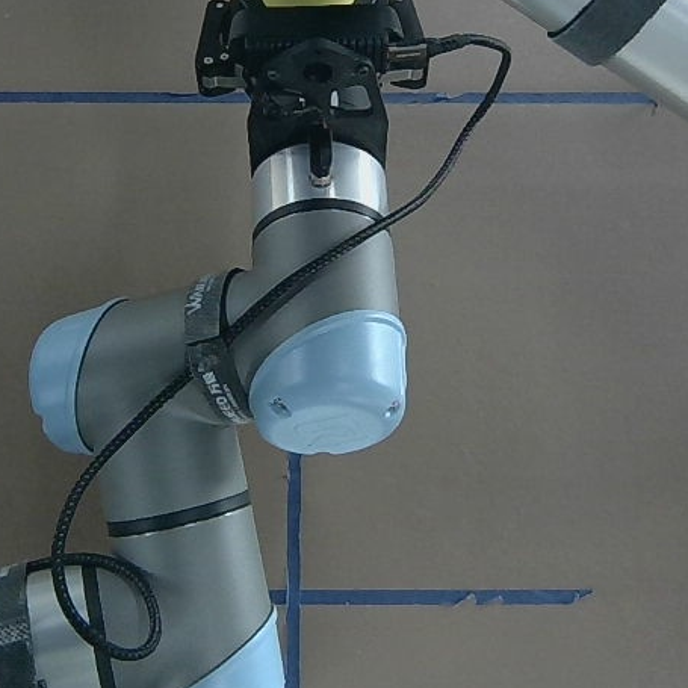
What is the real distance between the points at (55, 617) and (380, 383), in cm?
19.3
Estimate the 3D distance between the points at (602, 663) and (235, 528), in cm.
35.4
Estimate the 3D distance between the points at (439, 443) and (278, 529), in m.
0.14
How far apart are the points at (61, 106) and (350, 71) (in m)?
0.43
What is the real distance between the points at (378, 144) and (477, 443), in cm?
31.4
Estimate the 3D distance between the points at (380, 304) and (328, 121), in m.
0.10
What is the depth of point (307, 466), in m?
0.79
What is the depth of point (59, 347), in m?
0.55
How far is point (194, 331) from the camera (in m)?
0.52
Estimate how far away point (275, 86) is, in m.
0.53
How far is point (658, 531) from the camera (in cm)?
77.5
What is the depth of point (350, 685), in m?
0.74
